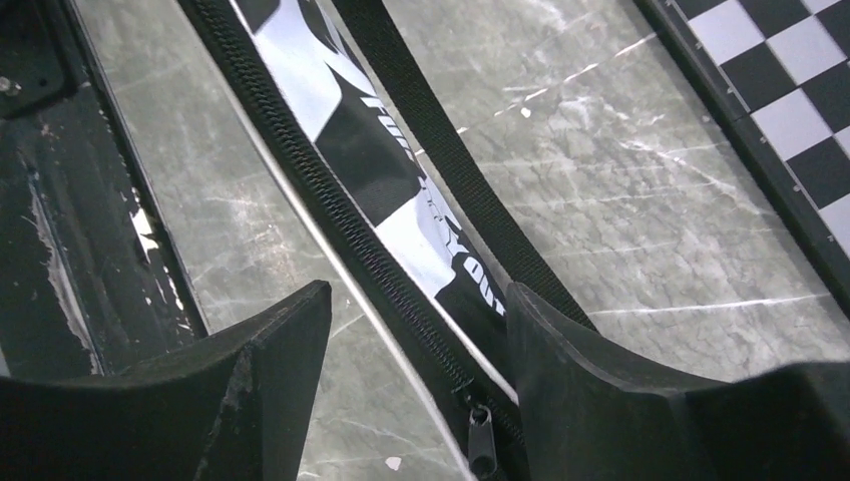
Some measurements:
Poking the black strap at (508, 241) so it drifts toward the zipper at (238, 62): left or right side, as the camera sees it? -> right
If the zipper at (238, 62) were moved to exactly where the black strap at (508, 241) is, would it look bigger in the photo? -> no
Counting pixel columns from the left edge, does the zipper at (238, 62) come after the middle column? -> no
After giving the photo a quarter turn to the left, is the gripper above or below the black strap at (508, 241)? -> below
